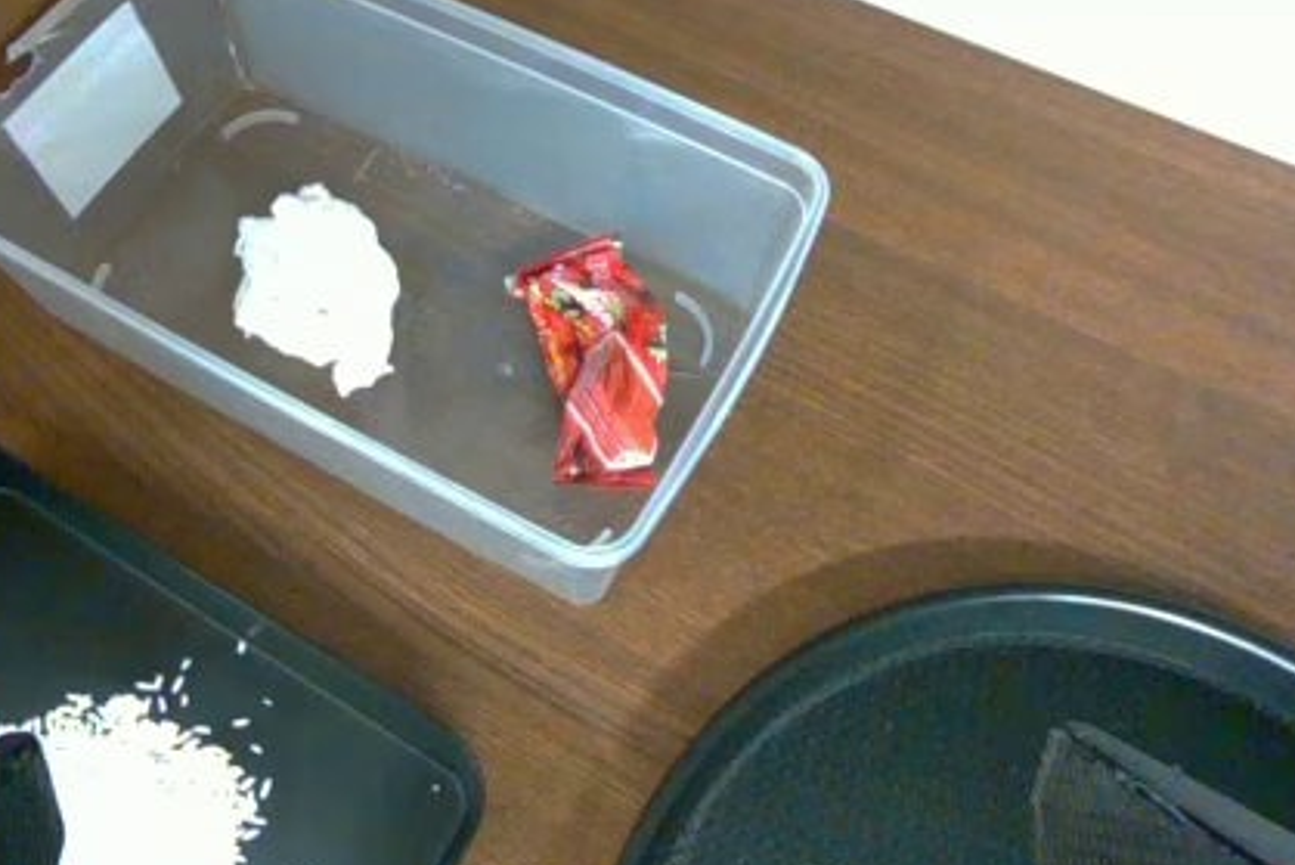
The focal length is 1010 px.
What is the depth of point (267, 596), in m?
0.41
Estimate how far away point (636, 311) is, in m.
0.42
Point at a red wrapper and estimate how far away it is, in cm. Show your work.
Pixel: (583, 289)
Endpoints: (552, 377), (663, 351)
Size in the image = √((663 - 552)² + (377 - 351)²) = 114 px
True size ≈ 5.0 cm
Depth = focal length · true size / size in the image = 1010 · 5.0 / 114 = 44.3 cm
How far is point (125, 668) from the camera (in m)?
0.39
